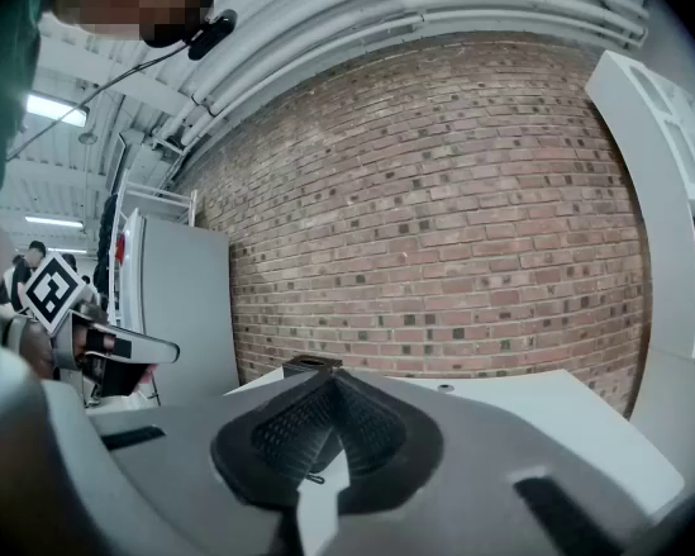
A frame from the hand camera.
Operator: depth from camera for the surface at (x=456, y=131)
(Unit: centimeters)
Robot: Roughly 63.3 cm from the viewpoint.
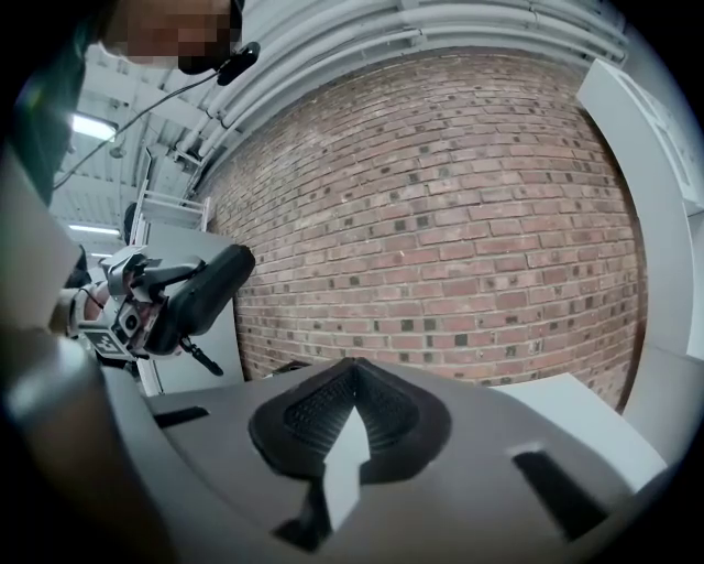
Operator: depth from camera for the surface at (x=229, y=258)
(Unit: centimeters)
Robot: Roughly 20.5 cm from the viewpoint.
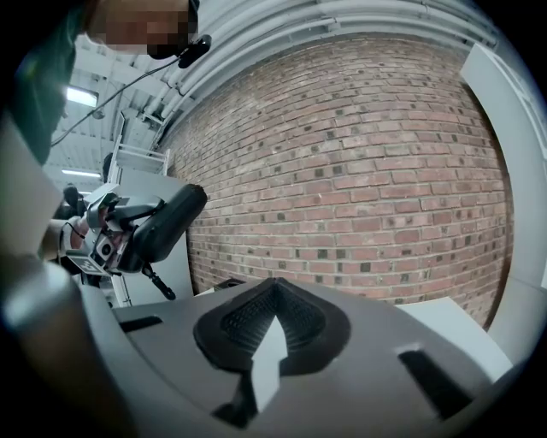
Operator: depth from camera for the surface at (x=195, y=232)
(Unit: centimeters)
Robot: Roughly 95.8 cm from the viewpoint.
